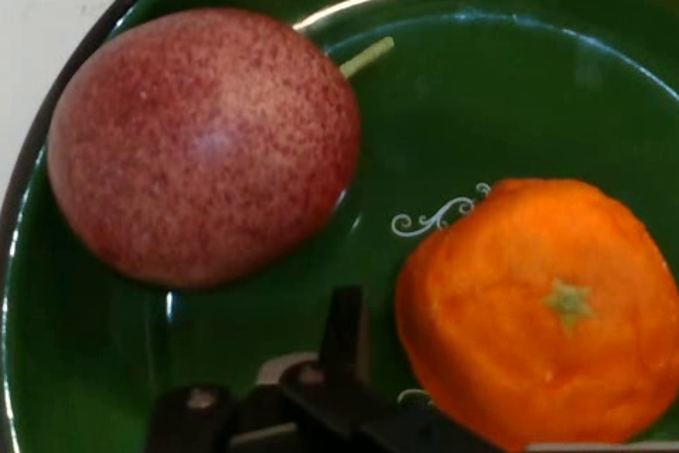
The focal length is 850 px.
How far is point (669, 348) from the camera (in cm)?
17.6
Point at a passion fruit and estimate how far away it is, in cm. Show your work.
Pixel: (204, 145)
Edges: (65, 219), (339, 68)
Size in pixels = √((339 − 65)² + (219 − 68)²) = 313 px
Actual size ≈ 6.6 cm
Distance = focal length × actual size / size in pixels = 850 × 6.6 / 313 = 17.9 cm
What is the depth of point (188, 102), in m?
0.170
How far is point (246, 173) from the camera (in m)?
0.172
